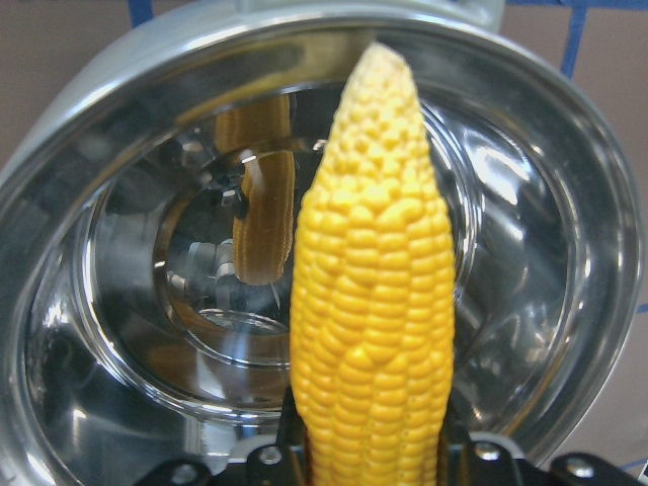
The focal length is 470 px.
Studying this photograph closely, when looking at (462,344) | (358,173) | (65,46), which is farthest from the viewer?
(462,344)

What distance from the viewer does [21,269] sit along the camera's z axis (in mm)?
128

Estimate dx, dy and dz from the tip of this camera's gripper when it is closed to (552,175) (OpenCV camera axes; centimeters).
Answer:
(6.7, -8.2, 0.5)

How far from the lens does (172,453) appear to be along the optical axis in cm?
22.5

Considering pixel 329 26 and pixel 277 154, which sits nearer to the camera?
pixel 329 26

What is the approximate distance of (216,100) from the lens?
0.119 m

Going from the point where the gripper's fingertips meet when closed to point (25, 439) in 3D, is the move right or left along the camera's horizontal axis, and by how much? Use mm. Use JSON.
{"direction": "left", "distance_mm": 112}

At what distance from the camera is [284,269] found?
0.250 metres

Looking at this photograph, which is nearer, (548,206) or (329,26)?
(329,26)

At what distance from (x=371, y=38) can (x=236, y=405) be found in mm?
214

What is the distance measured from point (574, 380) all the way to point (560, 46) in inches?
7.50

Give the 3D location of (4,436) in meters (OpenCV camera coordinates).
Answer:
(-0.102, 0.061, 0.146)

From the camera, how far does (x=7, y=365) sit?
0.462 ft

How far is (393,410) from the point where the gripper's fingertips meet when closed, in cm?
4.4

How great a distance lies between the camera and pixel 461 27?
0.115 metres

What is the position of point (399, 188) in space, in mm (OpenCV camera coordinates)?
(16, -12, 103)

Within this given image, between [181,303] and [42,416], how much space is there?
0.293 ft

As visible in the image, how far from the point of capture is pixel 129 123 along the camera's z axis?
0.371 ft

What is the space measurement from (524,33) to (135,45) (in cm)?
23.2

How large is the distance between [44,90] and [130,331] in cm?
12.0

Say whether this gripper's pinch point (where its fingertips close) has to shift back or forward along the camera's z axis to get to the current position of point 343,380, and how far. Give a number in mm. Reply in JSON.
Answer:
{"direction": "back", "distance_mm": 43}

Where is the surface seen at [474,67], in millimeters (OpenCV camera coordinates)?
(39, -47, 126)

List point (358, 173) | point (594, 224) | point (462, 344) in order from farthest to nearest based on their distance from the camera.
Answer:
point (462, 344), point (594, 224), point (358, 173)

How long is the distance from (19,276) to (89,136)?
0.049m

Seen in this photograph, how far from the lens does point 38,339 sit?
0.532 ft

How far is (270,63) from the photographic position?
11.4 centimetres
